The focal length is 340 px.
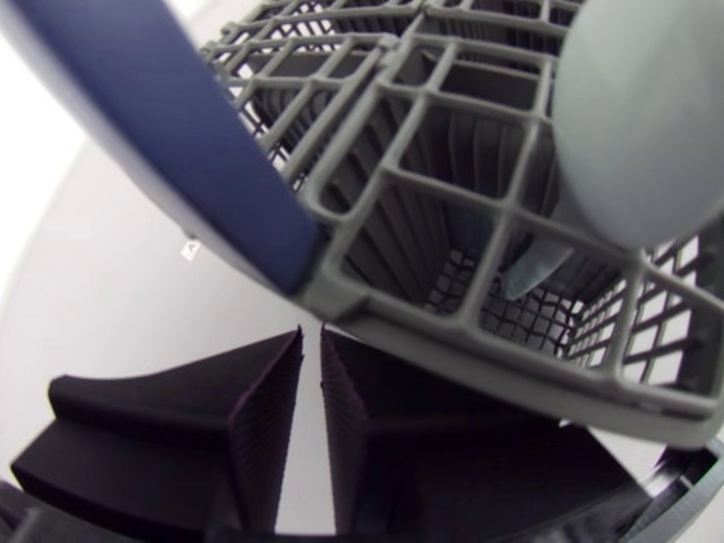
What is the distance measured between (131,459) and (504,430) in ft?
0.170

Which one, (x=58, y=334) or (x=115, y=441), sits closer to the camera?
(x=115, y=441)

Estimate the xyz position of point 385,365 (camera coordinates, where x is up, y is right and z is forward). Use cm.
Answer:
(-1.9, 0.5, 6.6)

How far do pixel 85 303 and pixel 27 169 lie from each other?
0.301 metres

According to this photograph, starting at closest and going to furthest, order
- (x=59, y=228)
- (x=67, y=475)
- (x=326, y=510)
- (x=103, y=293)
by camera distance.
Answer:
(x=67, y=475) < (x=326, y=510) < (x=103, y=293) < (x=59, y=228)

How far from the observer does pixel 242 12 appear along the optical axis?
370 millimetres

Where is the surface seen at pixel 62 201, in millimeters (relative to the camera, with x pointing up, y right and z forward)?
(94, -429, 346)

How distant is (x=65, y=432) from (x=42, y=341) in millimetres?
387

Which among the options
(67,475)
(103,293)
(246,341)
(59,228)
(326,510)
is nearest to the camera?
(67,475)

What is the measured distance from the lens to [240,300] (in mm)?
196

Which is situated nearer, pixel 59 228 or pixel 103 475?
pixel 103 475

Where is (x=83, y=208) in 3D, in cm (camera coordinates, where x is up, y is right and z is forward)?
(7.1, -33.4, 30.8)

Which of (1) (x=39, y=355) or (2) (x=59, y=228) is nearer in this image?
(1) (x=39, y=355)

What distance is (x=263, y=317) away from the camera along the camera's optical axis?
0.188 m

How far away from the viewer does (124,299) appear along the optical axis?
22.9cm

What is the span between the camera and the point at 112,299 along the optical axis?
0.234 m

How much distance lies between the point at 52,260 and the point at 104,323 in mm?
195

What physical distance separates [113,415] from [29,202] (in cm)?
56.6

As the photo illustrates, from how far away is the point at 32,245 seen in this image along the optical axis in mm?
345

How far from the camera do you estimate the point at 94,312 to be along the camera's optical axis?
23.7cm

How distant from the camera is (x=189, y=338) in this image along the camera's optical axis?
197 mm

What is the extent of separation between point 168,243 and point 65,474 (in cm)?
23.9

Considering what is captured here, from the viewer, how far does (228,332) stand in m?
0.191
